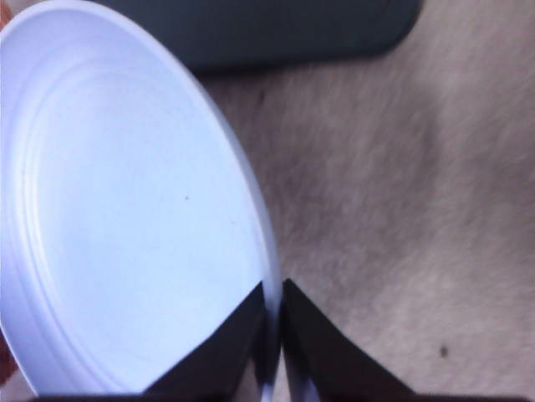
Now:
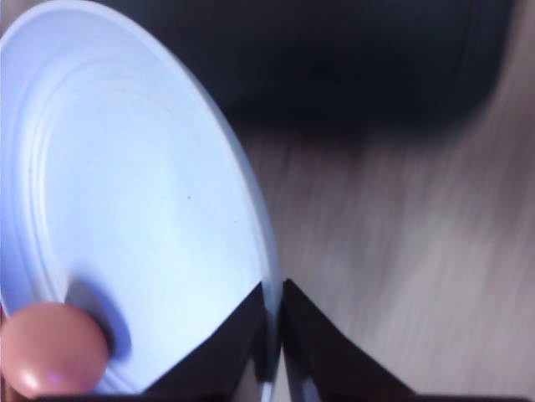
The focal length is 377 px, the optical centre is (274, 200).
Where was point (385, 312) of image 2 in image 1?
[349, 186]
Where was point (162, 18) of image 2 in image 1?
out of view
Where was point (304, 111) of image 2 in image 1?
[277, 34]
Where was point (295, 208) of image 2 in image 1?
[271, 117]
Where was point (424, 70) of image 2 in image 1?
out of view
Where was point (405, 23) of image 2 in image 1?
out of view
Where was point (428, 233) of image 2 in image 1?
[379, 111]
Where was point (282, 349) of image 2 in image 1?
on the gripper
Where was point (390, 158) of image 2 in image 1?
[346, 60]
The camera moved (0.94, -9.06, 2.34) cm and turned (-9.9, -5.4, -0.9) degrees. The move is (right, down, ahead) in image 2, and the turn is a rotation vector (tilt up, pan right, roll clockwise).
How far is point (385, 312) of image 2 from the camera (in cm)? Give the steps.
Same point in image 1: (349, 186)
Lens distortion: small
With the camera's turn undone = (349, 186) rotated by (9.9, 5.4, 0.9) degrees = (390, 120)
Shift in y = 120 - 312 = -192 px
Pixels from centre = 120 - 200 = -80 px
Depth = (focal length × move down - pixels from centre × move ahead) / shift = (377 × (-9.06) - (-80) × 2.34) / (-192) = (-3415.62 - (-187.2)) / (-192) = -3228.42 / (-192) = 16.8 cm
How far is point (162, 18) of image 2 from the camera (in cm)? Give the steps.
Same point in image 1: out of view, so can't triangulate
Depth by eye ≈ 21.8 cm
